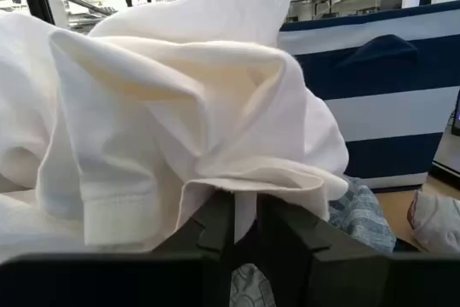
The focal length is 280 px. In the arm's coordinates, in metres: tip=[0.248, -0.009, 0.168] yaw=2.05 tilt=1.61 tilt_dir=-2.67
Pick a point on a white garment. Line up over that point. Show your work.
White garment: pixel (178, 112)
Going straight down, the gripper lands at: (247, 200)
Offset right in the image ≈ -0.023 m
Offset up in the image ≈ 0.006 m
Image right, in the arm's axes = (cos(yaw), sin(yaw)) = (cos(2.05), sin(2.05)) = (-0.461, 0.887)
Image up, in the arm's axes = (-sin(yaw), cos(yaw)) = (-0.887, -0.461)
Move = offset right · image right + offset up · image up = -0.023 · (-0.461, 0.887) + 0.006 · (-0.887, -0.461) = (0.005, -0.023) m
Target = tip + move = (0.248, -0.009) + (0.005, -0.023) = (0.253, -0.032) m
Length of the move = √(0.005² + (-0.023)²) = 0.024 m
Lined up before the move (within 0.02 m)? 0.024 ≥ 0.02, so no
